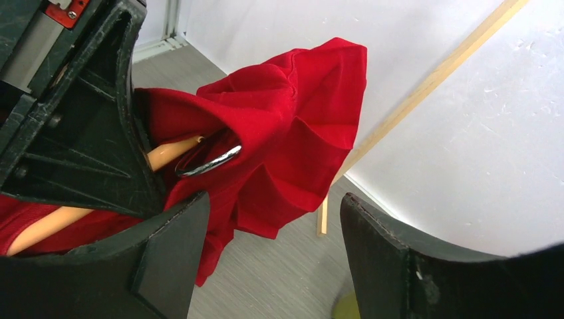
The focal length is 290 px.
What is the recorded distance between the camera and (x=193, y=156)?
0.511 feet

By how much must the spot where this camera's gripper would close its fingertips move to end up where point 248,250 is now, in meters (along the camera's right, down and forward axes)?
(-0.058, 0.161, 0.436)

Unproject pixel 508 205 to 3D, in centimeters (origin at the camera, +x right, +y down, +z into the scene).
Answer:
(51.4, 9.5, 63.7)

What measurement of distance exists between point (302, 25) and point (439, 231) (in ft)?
2.100

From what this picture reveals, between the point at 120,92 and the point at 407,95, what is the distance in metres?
0.636

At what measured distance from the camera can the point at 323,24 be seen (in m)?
0.652

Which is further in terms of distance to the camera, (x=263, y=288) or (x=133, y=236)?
(x=263, y=288)

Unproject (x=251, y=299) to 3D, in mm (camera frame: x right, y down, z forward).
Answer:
(-50, 254, 535)

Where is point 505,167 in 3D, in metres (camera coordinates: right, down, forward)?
(0.479, 0.010, 0.602)

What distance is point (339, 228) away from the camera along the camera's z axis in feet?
2.312

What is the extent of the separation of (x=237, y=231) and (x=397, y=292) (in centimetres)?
54.5

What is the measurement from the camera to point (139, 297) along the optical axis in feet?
0.246

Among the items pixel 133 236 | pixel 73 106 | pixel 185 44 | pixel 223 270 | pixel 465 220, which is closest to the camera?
pixel 133 236

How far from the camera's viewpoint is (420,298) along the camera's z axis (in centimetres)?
6.7

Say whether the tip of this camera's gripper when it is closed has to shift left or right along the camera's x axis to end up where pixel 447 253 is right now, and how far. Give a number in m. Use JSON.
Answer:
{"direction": "right", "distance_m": 0.044}

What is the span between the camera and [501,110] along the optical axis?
55.5 cm

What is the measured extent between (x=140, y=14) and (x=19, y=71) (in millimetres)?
47

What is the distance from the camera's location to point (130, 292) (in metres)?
0.071

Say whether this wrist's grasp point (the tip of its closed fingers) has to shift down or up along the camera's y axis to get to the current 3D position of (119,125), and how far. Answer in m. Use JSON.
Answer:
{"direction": "up", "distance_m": 0.035}

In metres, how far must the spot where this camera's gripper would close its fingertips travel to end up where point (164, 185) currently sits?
0.065

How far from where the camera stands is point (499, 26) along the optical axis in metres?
0.383

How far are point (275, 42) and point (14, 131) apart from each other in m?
0.705

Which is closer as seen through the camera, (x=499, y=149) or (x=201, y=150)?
(x=201, y=150)

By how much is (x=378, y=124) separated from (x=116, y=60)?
67.2 cm

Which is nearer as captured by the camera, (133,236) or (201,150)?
(133,236)

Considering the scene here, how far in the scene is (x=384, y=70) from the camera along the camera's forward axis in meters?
0.634

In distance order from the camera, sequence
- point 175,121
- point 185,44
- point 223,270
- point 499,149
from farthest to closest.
1. point 185,44
2. point 499,149
3. point 223,270
4. point 175,121
